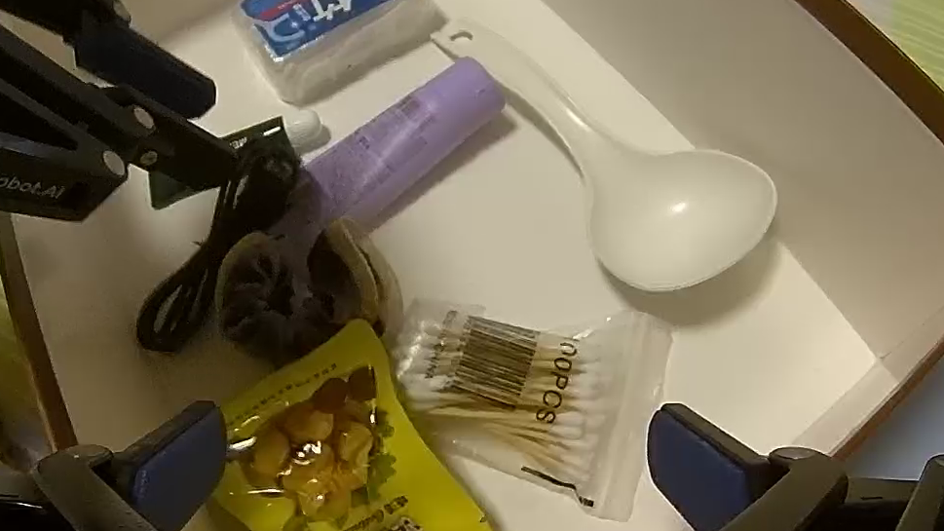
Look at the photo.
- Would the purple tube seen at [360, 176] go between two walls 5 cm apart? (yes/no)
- Yes
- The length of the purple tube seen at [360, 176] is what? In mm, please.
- 100 mm
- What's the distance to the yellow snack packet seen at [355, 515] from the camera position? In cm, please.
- 21.5 cm
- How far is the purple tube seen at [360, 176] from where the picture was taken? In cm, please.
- 28.5 cm
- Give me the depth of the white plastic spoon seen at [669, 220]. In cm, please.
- 27.0 cm
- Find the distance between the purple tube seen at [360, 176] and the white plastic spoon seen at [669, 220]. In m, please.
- 0.121 m
